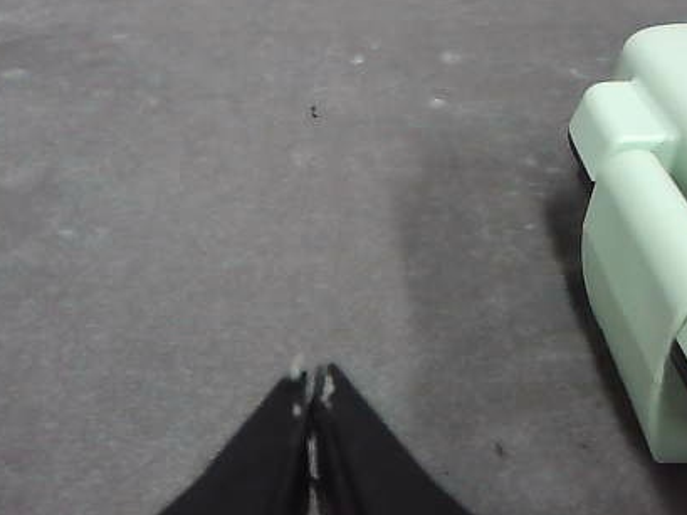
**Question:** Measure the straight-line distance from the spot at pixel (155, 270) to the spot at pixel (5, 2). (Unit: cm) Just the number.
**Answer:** 42.5

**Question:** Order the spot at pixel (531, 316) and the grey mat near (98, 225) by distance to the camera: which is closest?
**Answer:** spot at pixel (531, 316)

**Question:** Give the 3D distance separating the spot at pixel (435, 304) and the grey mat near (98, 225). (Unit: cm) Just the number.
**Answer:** 16.7

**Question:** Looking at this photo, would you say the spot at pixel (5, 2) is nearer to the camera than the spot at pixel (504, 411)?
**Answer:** nope

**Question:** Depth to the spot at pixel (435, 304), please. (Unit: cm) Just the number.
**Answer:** 31.7

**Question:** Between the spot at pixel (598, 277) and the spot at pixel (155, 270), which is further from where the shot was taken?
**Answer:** spot at pixel (155, 270)

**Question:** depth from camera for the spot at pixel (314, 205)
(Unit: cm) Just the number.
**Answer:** 37.6

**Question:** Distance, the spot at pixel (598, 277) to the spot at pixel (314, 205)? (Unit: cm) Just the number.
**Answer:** 14.6

